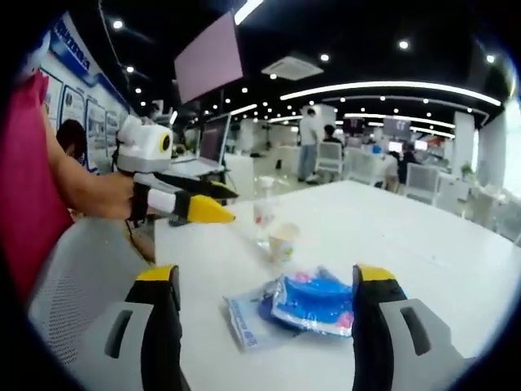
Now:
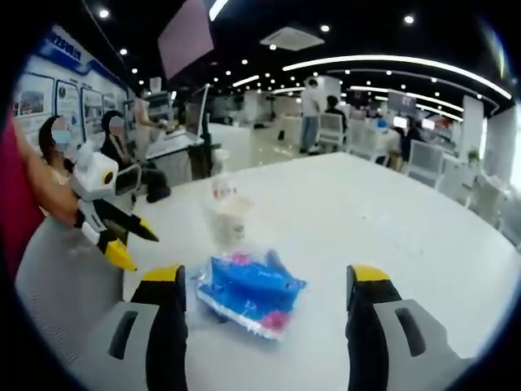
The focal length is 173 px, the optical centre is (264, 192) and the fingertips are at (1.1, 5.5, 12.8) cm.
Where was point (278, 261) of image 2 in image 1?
[330, 276]
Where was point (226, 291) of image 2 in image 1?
[299, 305]
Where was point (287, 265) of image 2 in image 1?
[339, 277]
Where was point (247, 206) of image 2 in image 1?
[294, 231]
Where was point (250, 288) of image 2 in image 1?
[319, 298]
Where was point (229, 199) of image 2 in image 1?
[276, 225]
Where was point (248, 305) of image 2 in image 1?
[322, 312]
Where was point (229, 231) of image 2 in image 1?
[278, 255]
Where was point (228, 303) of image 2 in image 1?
[304, 315]
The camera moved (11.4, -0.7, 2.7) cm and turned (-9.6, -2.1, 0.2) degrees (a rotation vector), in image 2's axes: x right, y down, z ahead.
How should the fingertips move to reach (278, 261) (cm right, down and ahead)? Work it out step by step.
In image 1: (330, 276)
Lens distortion: too large to triangulate
Estimated depth ≈ 28.5 cm
Right of the camera ≈ 2.6 cm
Down from the camera ≈ 12.2 cm
From the fingertips = (right, down, depth) − fingertips = (2.6, 12.2, 28.5) − (1.1, 5.5, 12.8) = (1.5, 6.7, 15.7) cm
Is that point where the fingertips would close? no
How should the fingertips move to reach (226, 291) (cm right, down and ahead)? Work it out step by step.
In image 1: (299, 305)
Lens distortion: too large to triangulate
Estimated depth ≈ 20.7 cm
Right of the camera ≈ -5.2 cm
Down from the camera ≈ 13.7 cm
From the fingertips = (right, down, depth) − fingertips = (-5.2, 13.7, 20.7) − (1.1, 5.5, 12.8) = (-6.3, 8.2, 7.9) cm
Is that point where the fingertips would close? no
